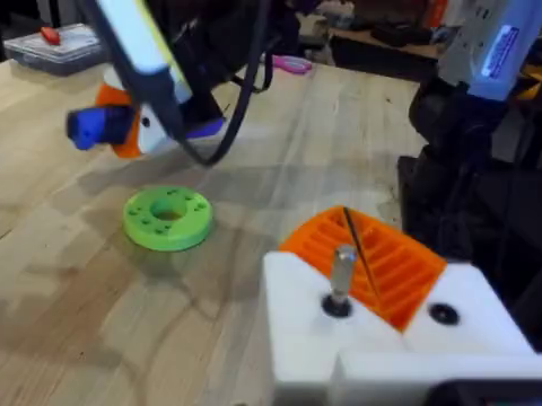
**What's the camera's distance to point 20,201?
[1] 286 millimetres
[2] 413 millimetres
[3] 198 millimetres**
2

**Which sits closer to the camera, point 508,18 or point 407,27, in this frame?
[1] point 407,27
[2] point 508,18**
2

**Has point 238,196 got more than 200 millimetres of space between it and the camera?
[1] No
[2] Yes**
2

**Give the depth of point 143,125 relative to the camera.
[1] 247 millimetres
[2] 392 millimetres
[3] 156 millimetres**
2

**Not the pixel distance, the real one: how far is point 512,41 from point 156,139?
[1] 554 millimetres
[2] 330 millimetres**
2

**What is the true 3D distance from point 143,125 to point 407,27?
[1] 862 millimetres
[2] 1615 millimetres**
2

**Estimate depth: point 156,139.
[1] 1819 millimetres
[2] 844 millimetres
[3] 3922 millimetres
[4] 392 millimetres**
4

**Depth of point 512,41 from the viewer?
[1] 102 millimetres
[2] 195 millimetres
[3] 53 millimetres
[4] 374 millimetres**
4

